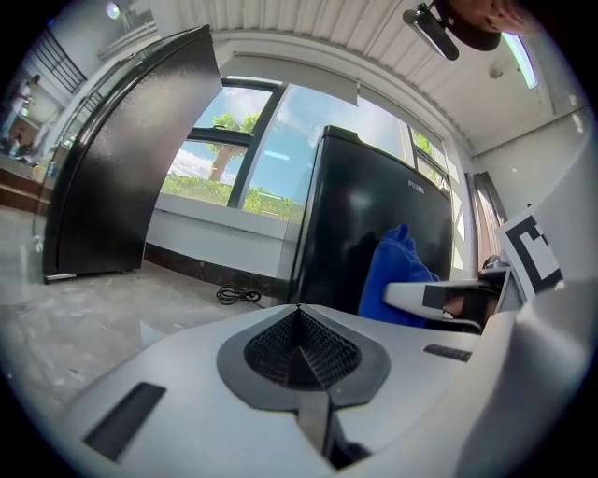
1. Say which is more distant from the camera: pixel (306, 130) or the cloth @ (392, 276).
Pixel (306, 130)
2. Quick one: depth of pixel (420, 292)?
Around 10.1 cm
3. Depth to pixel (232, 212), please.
Around 65.6 cm
